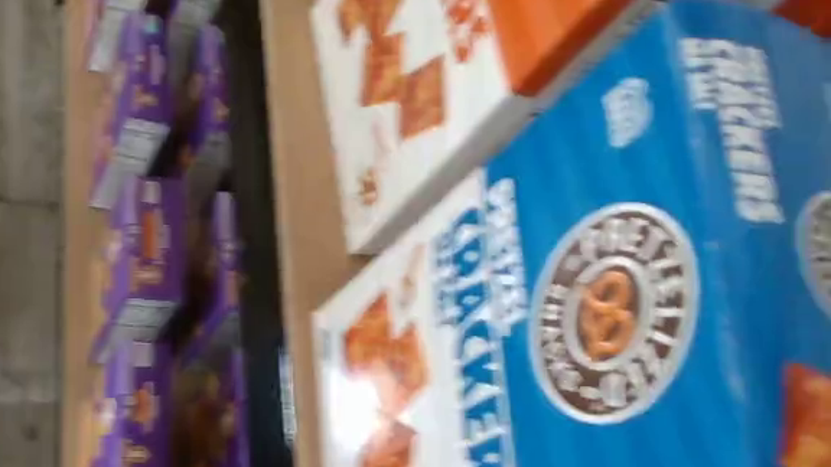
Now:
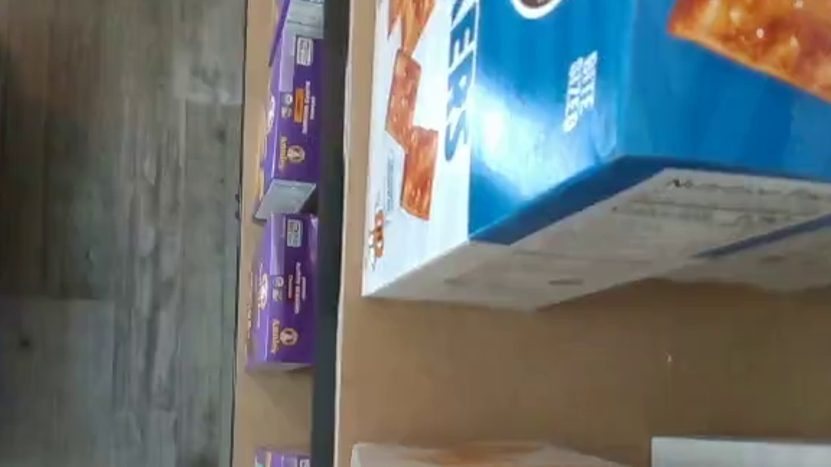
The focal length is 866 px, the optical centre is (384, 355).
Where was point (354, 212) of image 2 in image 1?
out of view
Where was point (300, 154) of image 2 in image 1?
[145, 454]
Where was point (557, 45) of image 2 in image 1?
[638, 455]
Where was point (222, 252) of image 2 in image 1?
out of view
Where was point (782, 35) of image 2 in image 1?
out of view
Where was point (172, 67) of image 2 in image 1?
out of view
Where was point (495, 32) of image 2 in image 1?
[536, 426]
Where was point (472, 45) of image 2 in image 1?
[501, 429]
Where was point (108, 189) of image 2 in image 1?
out of view
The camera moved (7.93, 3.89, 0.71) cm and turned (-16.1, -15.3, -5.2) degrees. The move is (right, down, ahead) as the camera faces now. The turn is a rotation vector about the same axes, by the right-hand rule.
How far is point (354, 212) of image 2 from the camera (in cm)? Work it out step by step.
In image 1: out of view, so can't triangulate
Depth ≈ 35.3 cm
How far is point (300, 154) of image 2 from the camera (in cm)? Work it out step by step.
In image 1: (145, 454)
Lens distortion: small
With the camera's turn undone = (145, 454) rotated by (16.1, 15.3, 5.2) degrees = (385, 197)
Parallax in x = 385 - 300 = 85 px
Pixels from centre = 385 - 384 = 1 px
Depth = (focal length · move right - pixels from centre · move ahead) / parallax = (866 · 7.93 - 1 · 0.71) / 85 = (6867.38 - 0.71) / 85 = 6866.67 / 85 = 80.8 cm
